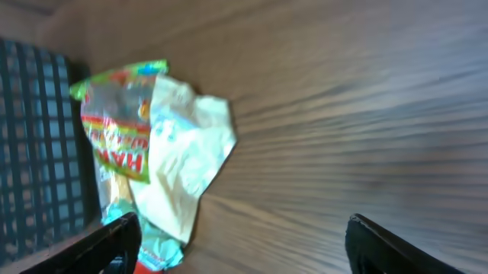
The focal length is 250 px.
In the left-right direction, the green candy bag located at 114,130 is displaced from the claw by 6 in left.
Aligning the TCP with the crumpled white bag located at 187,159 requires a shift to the left.
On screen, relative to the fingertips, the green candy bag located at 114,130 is higher.
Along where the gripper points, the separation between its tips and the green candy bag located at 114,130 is 8 in.
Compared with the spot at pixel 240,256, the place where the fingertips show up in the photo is higher.
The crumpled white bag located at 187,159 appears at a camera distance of 11 in.
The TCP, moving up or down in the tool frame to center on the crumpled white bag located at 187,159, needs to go 3 in down.
